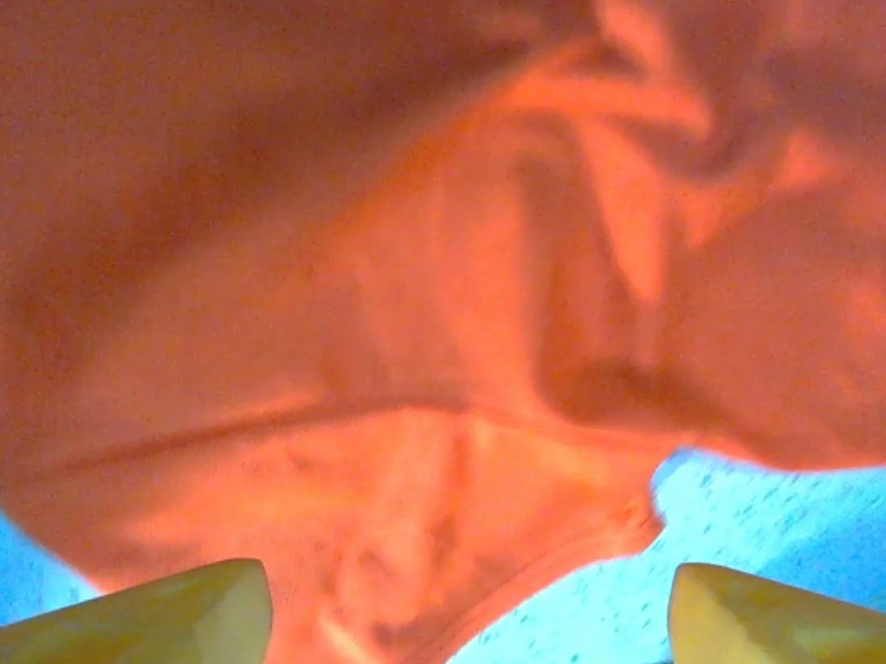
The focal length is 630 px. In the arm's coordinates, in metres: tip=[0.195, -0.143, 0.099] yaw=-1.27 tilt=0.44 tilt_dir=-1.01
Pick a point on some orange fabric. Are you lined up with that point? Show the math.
Orange fabric: pixel (353, 284)
Where the gripper would land: (332, 385)
Gap right in the image: about 0.007 m
Gap up in the image: about 0.027 m
Image right, in the arm's axes = (cos(yaw), sin(yaw)) = (cos(-1.27), sin(-1.27)) = (0.296, -0.955)
Image up, in the arm's axes = (-sin(yaw), cos(yaw)) = (0.955, 0.296)
Move = gap right * image right + gap up * image up = 0.007 * (0.296, -0.955) + 0.027 * (0.955, 0.296) = (0.028, 0.001) m
New position = tip + move = (0.195, -0.143) + (0.028, 0.001) = (0.223, -0.142) m
Length of the move = sqrt(0.028^2 + 0.001^2) = 0.028 m
Lined up (within 0.02 m)? 0.028 >= 0.02, so no
